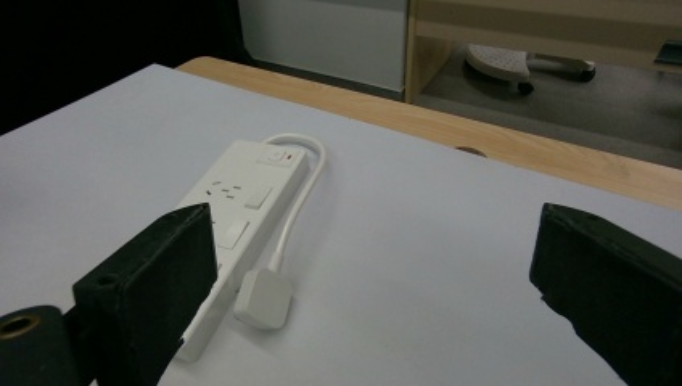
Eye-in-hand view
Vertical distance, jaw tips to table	157 mm
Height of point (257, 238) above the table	18 mm
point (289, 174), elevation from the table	25 mm
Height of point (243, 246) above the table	24 mm
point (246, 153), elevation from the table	24 mm
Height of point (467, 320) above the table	0 mm
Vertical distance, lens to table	240 mm
